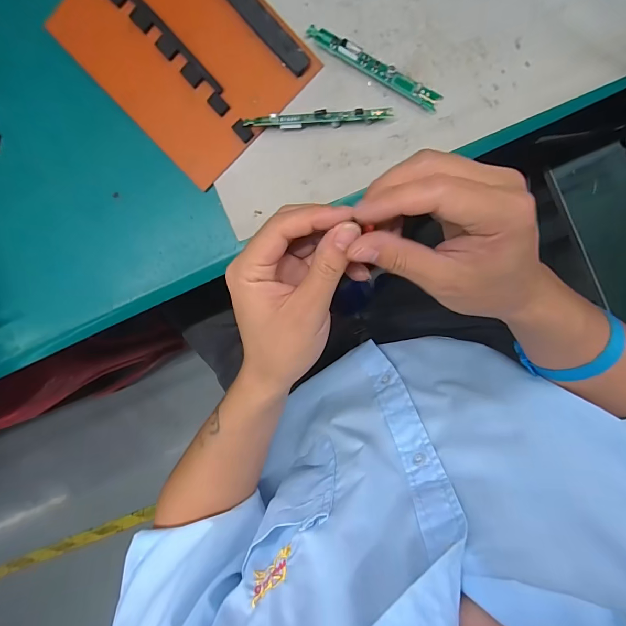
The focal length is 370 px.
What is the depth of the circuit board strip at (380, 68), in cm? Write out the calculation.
Edges: (308, 29), (436, 104)
Physical size ≈ 10.9 cm
Size in the image = √((436 - 308)² + (104 - 29)²) = 148 px
Depth = focal length × physical size / size in the image = 370 × 10.9 / 148 = 27.2 cm
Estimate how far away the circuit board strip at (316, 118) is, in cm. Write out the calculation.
Edges: (241, 124), (393, 114)
Physical size ≈ 11.4 cm
Size in the image = √((393 - 241)² + (124 - 114)²) = 152 px
Depth = focal length × physical size / size in the image = 370 × 11.4 / 152 = 27.8 cm
